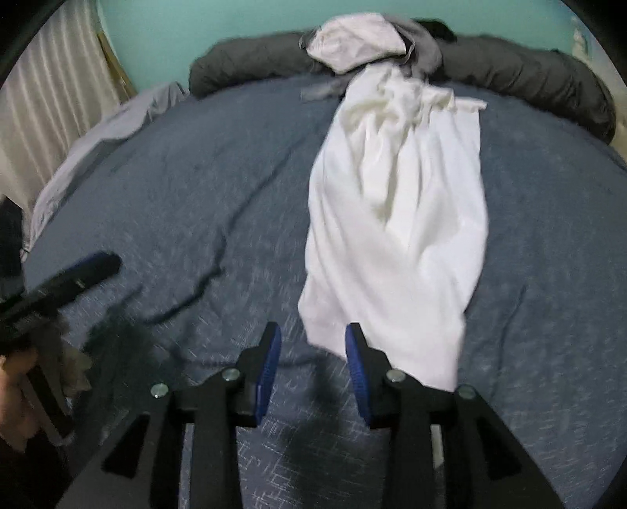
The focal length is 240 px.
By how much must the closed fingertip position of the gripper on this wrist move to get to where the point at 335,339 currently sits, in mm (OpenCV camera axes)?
(15, 16, 46)

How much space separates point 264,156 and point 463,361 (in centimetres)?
36.7

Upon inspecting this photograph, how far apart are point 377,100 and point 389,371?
0.382m

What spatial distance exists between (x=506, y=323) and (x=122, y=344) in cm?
39.1

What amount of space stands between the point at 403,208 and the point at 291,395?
19.0 centimetres

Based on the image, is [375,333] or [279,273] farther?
[279,273]

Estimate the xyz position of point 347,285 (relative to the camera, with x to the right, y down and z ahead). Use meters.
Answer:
(0.025, 0.012, 0.179)

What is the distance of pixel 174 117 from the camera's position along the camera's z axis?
71.9 cm

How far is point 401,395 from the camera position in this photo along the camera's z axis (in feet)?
0.219

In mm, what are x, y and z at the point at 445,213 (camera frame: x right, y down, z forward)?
(126, -53, 203)

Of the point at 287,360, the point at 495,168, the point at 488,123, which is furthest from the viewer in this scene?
the point at 488,123

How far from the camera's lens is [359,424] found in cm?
14.5

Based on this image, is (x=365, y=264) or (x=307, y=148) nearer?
(x=365, y=264)

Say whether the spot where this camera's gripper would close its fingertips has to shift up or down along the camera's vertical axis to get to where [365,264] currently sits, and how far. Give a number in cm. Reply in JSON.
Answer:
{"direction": "up", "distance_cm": 4.0}

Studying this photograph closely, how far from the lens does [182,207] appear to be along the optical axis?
1.019ft

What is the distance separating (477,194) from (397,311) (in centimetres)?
17.1

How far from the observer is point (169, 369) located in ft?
0.615

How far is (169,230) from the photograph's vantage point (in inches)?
11.31

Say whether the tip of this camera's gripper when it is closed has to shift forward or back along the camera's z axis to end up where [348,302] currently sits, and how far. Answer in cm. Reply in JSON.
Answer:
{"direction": "forward", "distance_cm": 4.5}

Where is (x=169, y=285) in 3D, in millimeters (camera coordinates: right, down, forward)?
(-164, 18, 239)

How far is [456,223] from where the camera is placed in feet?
0.654

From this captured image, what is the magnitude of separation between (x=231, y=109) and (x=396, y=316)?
704 mm

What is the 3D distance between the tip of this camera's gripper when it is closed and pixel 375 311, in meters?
0.056

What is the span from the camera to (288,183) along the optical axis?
290mm

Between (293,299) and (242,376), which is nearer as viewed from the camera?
(242,376)

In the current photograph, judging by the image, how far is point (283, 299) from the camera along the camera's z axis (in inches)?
8.21

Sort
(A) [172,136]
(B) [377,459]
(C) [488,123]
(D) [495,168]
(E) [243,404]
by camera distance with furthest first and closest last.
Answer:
(A) [172,136], (C) [488,123], (D) [495,168], (B) [377,459], (E) [243,404]
